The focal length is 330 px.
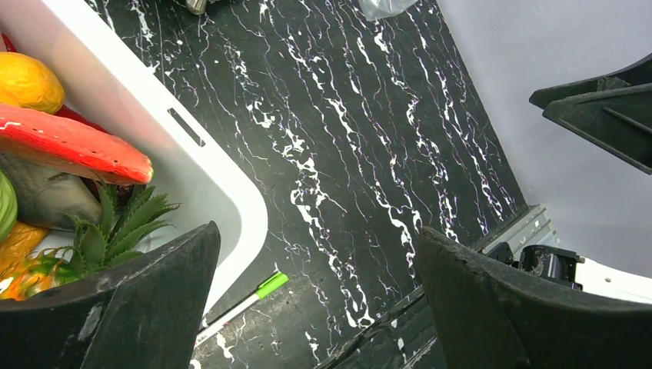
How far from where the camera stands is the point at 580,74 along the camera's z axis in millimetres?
622

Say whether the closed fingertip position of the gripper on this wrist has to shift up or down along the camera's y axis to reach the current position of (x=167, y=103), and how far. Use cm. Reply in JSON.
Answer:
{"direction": "up", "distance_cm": 8.2}

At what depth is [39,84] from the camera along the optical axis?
27.0cm

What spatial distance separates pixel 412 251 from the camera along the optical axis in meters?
0.54

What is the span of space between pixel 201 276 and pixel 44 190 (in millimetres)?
244

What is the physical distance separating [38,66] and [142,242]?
0.572ft

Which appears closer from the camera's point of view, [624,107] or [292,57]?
[624,107]

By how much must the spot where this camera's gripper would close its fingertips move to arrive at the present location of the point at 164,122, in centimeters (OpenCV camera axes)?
(-11.4, -6.7, 9.6)

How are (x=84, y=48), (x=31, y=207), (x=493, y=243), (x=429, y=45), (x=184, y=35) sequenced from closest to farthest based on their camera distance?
(x=84, y=48) → (x=31, y=207) → (x=184, y=35) → (x=493, y=243) → (x=429, y=45)

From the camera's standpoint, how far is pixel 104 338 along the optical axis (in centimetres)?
7.1

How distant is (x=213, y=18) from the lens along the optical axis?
0.45 meters

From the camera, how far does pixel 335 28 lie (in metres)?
0.56

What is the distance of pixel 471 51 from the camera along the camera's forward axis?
75.7 centimetres

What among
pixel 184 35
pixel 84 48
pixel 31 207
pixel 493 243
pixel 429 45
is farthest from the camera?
pixel 429 45

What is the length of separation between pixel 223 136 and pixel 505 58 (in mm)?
639

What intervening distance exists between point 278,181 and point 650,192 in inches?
26.67

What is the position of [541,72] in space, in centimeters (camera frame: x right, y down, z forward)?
(45.1, -23.5, 66.9)

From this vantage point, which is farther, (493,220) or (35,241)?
(493,220)

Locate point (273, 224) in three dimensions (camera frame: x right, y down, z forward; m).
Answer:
(-0.060, 0.047, 0.427)

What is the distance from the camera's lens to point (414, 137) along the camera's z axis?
0.60 metres

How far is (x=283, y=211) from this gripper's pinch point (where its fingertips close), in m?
0.29

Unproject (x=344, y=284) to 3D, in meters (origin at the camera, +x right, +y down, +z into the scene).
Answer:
(0.033, 0.133, 0.457)

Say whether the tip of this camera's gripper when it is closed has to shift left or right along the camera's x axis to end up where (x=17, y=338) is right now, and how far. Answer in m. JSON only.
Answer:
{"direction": "left", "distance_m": 0.046}

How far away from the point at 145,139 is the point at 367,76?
406mm

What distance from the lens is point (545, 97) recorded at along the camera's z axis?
0.33 m

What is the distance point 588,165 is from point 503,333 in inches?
30.27

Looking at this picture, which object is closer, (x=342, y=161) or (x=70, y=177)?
(x=70, y=177)
